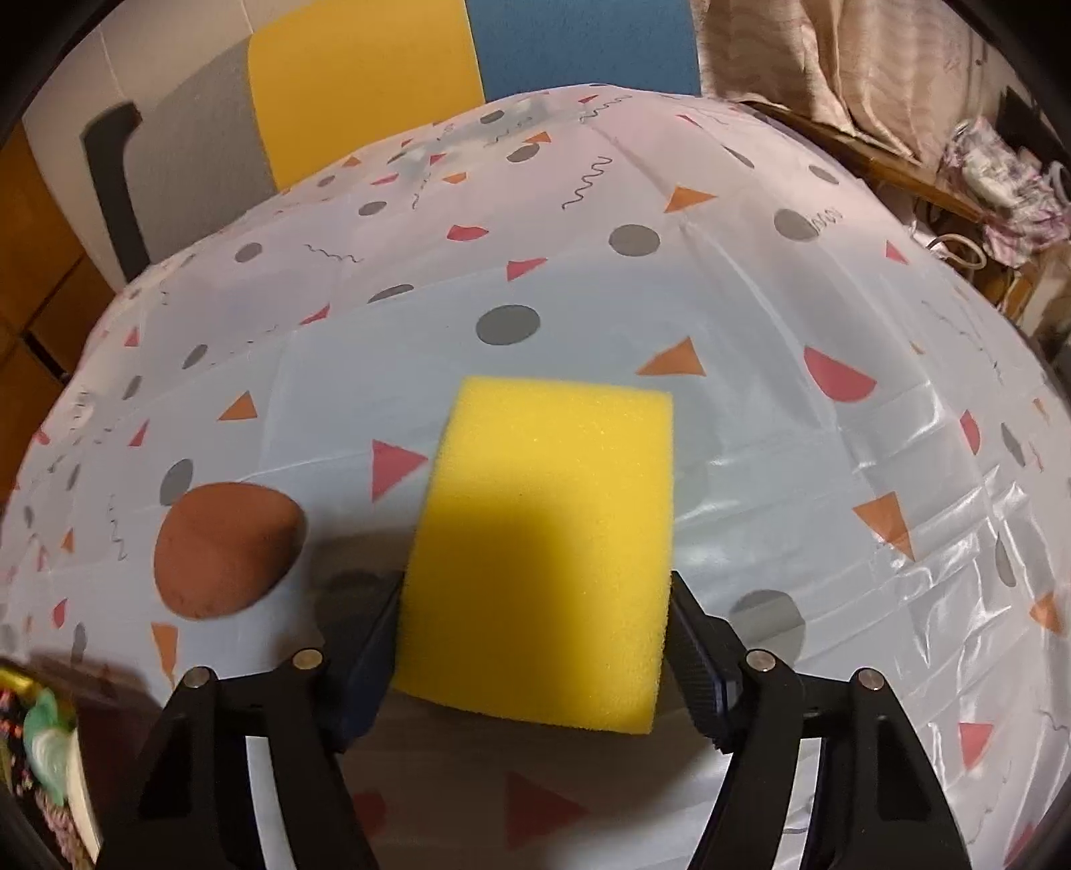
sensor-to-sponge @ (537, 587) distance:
96 mm
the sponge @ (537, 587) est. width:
65 mm
